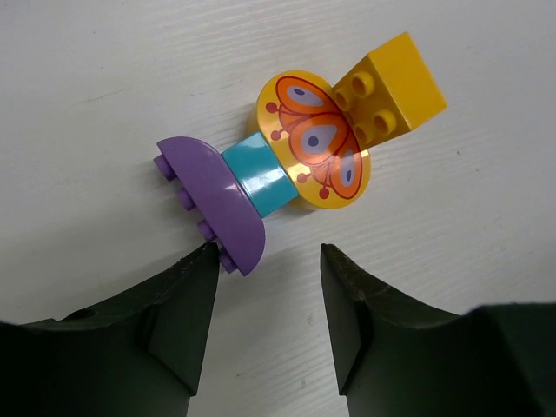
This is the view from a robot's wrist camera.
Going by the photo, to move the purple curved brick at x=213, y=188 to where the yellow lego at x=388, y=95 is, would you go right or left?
Right.
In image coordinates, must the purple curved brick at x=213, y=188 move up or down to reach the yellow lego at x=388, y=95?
Up.
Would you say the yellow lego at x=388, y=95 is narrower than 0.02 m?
No.
